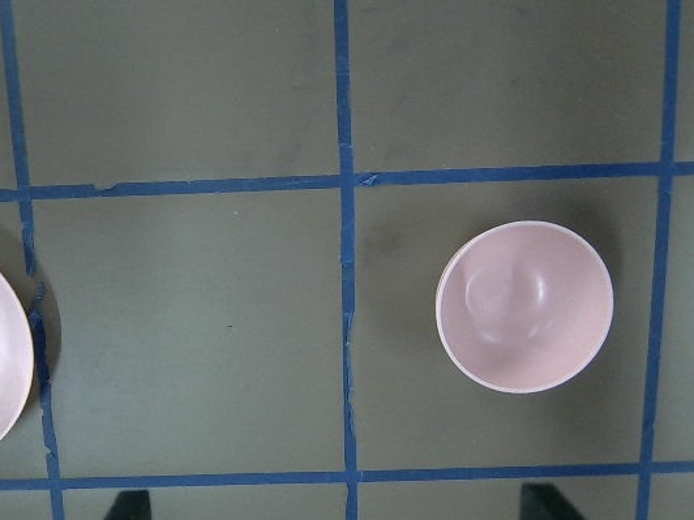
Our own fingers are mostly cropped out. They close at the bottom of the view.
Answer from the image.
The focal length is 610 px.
[INFO] sideways and up-down gripper shift to the bowl at (523, 297): right by 0.16 m, then up by 0.02 m
[INFO] the bowl at (523, 297) offset from the fingertips along pointing direction: 0.29 m
